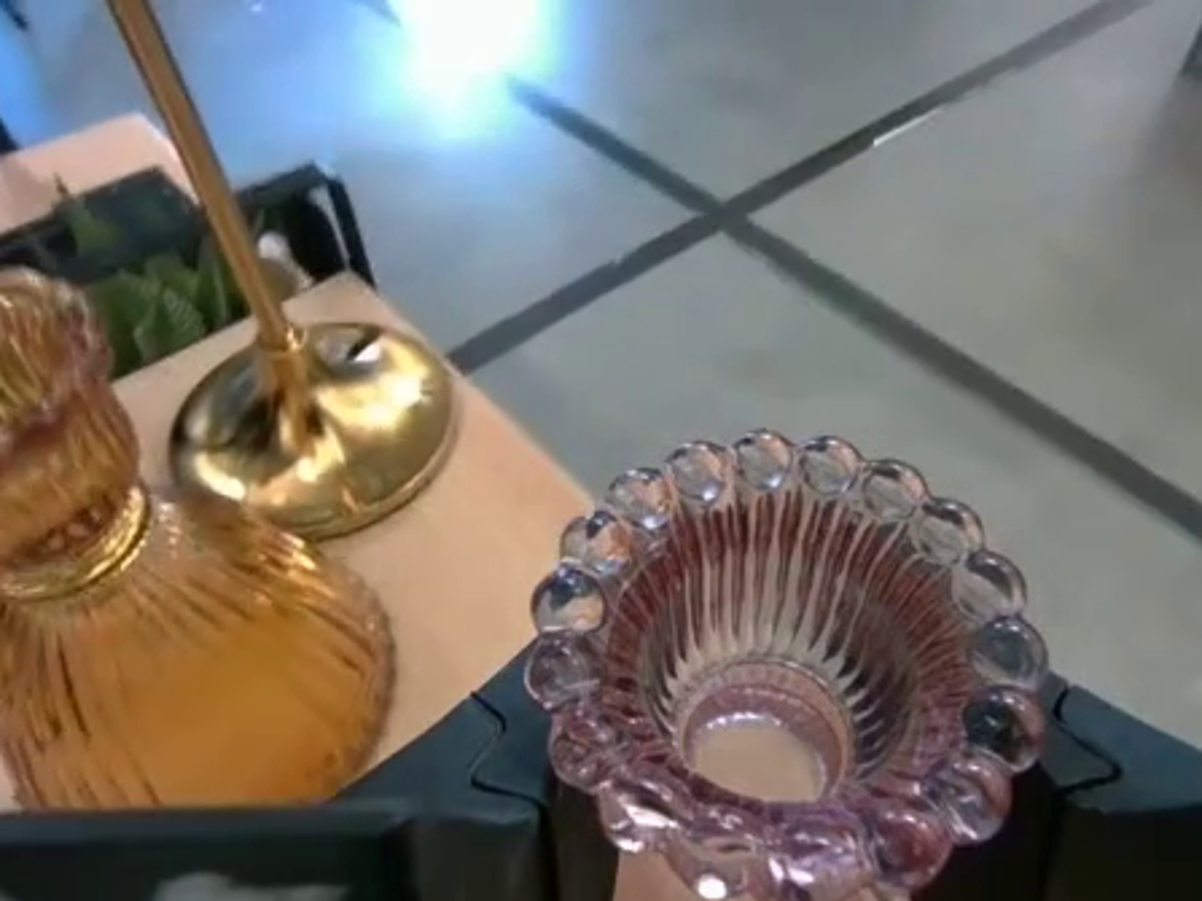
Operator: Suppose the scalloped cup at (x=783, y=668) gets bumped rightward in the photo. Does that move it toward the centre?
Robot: No
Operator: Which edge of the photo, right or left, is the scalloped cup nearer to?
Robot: Right
